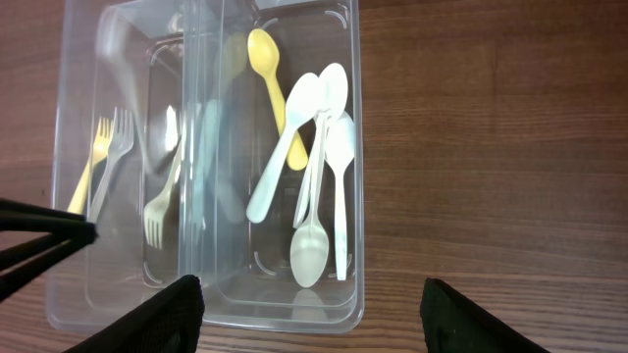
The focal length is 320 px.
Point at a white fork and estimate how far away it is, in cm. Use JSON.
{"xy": [121, 146], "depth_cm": 38.1}
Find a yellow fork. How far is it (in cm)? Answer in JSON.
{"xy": [105, 124], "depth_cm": 39.1}
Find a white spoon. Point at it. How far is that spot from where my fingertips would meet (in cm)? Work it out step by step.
Where the fingertips would meet: pixel (310, 292), depth ≈ 9.5 cm
White spoon: pixel (306, 94), depth ≈ 31.3 cm
Forward = object depth - fingertip depth = 31.3 - 9.5 = 21.8 cm
Right of the fingertips ≈ -0.4 cm
Down from the fingertips ≈ -11.4 cm
Straight-line distance = √(forward² + right² + down²) = √(21.8² + (-0.4)² + (-11.4)²) = 24.6 cm
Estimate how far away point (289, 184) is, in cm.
32.9
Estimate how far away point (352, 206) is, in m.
0.313
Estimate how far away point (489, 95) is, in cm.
30.0
